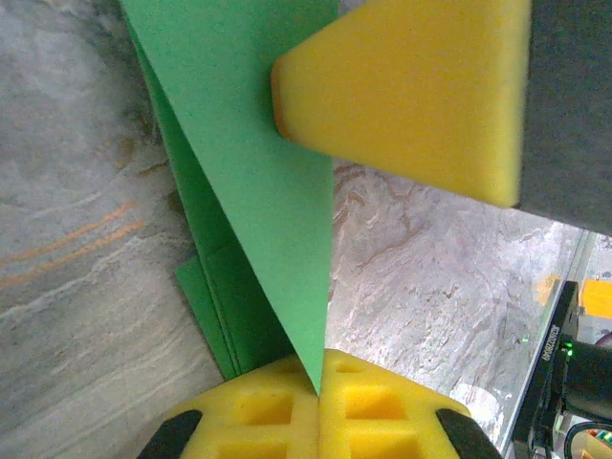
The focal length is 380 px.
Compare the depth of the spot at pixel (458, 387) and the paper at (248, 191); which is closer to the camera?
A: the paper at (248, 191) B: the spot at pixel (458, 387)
A: the paper at (248, 191)
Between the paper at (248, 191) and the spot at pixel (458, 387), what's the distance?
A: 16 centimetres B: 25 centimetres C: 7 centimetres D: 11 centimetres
A: 16 centimetres
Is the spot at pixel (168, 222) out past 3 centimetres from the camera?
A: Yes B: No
A: Yes
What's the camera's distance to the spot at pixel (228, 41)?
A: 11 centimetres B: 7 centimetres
B: 7 centimetres
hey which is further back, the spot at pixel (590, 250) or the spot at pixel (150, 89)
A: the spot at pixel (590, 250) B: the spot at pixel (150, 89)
A: the spot at pixel (590, 250)
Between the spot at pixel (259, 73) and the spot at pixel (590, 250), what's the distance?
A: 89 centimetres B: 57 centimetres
B: 57 centimetres
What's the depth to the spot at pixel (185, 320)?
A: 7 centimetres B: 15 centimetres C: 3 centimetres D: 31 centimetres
A: 7 centimetres
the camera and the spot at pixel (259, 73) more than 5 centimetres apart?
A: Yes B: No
A: Yes
